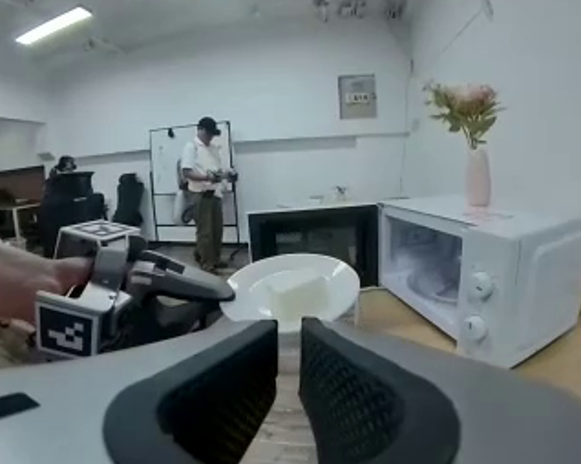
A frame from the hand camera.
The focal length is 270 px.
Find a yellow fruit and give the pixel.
I can't spot any yellow fruit.

Where in the image do you see a microwave, and how far from the camera (in centimeters)?
[490, 273], 36 cm

Distance of the point at [293, 50] from the lens? Roughly is fine.
Roughly 284 cm from the viewpoint.

Find the plate and give the pixel.
[249, 296]

